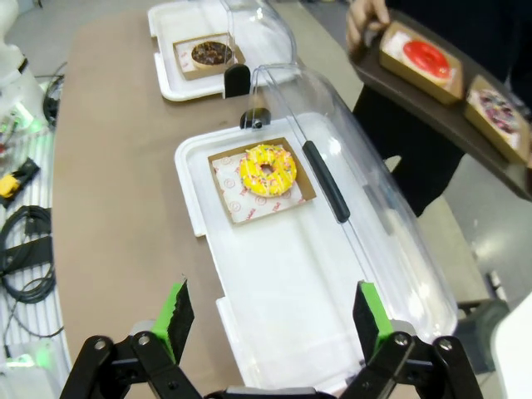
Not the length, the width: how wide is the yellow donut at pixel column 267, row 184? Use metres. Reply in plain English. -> A grasp on the yellow donut at pixel column 267, row 184 requires a jaw opening of about 0.093 metres.
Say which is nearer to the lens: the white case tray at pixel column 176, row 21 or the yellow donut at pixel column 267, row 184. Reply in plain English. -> Between the white case tray at pixel column 176, row 21 and the yellow donut at pixel column 267, row 184, the one that comes first in depth is the yellow donut.
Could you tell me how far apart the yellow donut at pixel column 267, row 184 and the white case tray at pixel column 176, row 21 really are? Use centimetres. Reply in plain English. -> The white case tray at pixel column 176, row 21 lies at a distance from the yellow donut at pixel column 267, row 184 of about 59.4 centimetres.
